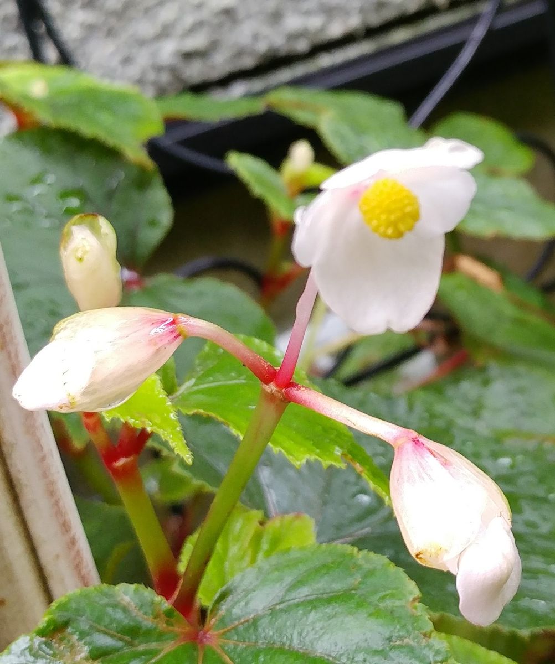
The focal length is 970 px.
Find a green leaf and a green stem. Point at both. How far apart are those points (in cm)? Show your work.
Green leaf: at (294, 425), depth ≈ 19.8 cm
Green stem: at (229, 495), depth ≈ 18.1 cm
Gap in the image plane ≈ 1.7 cm
Depth gap = 19.8 - 18.1 = 1.7 cm
Straight-line distance = √(gap in the image plane² + depth gap²) = √(1.7² + 1.7²) = 2.4 cm
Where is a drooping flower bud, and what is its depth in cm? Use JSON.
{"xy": [456, 524], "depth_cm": 15.2}
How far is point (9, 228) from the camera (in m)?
0.284
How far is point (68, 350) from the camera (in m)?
0.156
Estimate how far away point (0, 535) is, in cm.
17.7
